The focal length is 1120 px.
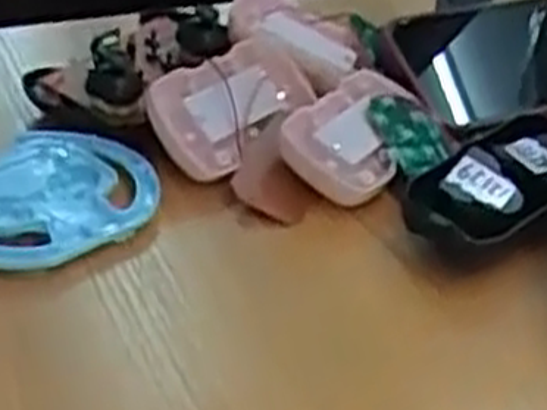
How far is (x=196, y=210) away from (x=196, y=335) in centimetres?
7.6

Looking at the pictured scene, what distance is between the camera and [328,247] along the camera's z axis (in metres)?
0.519

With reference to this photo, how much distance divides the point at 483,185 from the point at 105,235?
17.2 centimetres

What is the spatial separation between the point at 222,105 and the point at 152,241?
8.9 centimetres

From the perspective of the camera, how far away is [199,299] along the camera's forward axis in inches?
19.09

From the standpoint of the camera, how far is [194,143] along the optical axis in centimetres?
53.5

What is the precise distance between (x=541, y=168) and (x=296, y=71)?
13.9 centimetres

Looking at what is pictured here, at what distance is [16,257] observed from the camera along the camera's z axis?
1.556 ft

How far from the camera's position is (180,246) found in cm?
50.9

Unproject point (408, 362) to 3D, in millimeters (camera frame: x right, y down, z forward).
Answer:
(62, 73, 512)

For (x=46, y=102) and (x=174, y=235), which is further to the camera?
(x=46, y=102)

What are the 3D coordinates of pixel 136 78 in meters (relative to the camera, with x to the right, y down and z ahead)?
(-0.066, -0.061, 0.555)

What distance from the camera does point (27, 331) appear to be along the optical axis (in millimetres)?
461

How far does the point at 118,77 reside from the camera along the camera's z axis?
552 mm

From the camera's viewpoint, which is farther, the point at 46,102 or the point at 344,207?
the point at 46,102

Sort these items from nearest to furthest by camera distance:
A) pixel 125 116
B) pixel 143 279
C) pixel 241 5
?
pixel 143 279, pixel 125 116, pixel 241 5

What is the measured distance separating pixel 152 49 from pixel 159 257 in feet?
0.470

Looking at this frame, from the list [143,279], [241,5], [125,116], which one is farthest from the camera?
[241,5]

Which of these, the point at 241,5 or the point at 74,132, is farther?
the point at 241,5

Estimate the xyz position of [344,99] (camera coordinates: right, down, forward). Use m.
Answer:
(0.036, -0.053, 0.564)

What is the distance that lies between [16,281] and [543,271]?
0.242 m

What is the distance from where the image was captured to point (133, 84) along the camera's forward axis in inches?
21.94

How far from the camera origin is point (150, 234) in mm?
510
